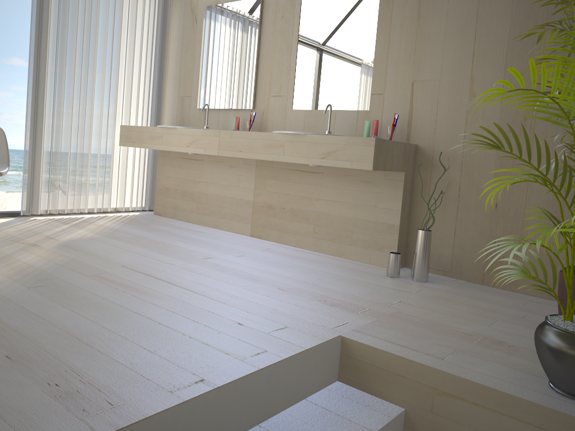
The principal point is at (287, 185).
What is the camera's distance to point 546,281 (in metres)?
1.58

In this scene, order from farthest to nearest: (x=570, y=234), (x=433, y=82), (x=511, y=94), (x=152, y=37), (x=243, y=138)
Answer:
(x=152, y=37) > (x=243, y=138) > (x=433, y=82) > (x=511, y=94) > (x=570, y=234)

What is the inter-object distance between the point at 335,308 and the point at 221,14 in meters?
2.89

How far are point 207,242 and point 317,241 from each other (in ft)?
2.47

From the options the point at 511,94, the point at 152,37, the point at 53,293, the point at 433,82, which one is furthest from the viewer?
the point at 152,37

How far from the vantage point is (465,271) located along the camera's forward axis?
2.89m

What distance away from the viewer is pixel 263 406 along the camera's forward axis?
4.93 ft

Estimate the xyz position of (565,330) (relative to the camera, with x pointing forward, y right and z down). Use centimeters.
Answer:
(143, 80, 42)

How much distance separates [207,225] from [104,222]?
80 cm

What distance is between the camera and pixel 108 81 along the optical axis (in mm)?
4111

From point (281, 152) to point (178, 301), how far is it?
128 cm

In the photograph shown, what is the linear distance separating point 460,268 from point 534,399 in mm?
1507

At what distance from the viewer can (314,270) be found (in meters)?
2.83

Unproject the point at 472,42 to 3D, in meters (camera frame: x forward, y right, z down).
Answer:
(2.87, 1.07, -0.82)

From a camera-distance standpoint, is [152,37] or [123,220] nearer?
[123,220]

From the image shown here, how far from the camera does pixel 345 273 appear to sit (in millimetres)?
2836

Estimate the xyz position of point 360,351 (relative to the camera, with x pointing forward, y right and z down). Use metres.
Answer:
(1.77, 0.26, 0.59)

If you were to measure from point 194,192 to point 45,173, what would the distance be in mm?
1147

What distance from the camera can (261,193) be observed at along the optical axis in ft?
12.1

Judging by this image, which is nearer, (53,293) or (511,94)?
(53,293)

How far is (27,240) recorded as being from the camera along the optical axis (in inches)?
118

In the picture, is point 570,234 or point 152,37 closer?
point 570,234

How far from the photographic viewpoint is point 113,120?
13.8 ft
